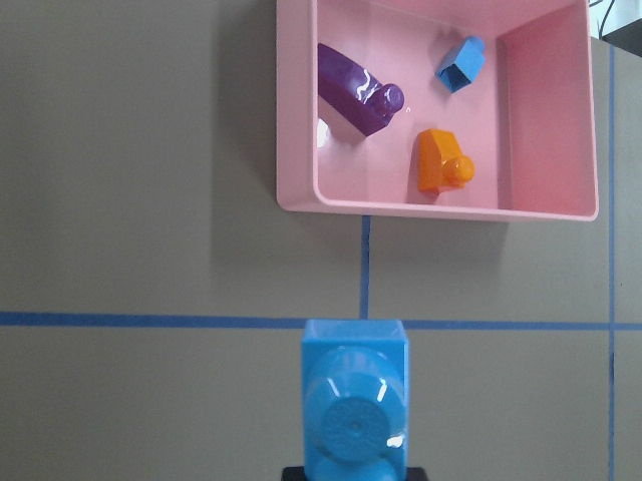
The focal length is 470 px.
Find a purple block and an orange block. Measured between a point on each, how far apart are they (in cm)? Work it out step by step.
Purple block: at (368, 102), depth ~ 43.4 cm
Orange block: at (446, 169), depth ~ 47.4 cm
Difference in the image plane ~ 10.1 cm
Depth difference = 47.4 - 43.4 = 4.0 cm
Total distance = sqrt(difference in the image plane**2 + depth difference**2) = sqrt(10.1**2 + 4.0**2) = 10.9 cm
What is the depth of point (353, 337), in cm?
14.2
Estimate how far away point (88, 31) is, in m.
0.37
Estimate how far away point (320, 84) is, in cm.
43.9
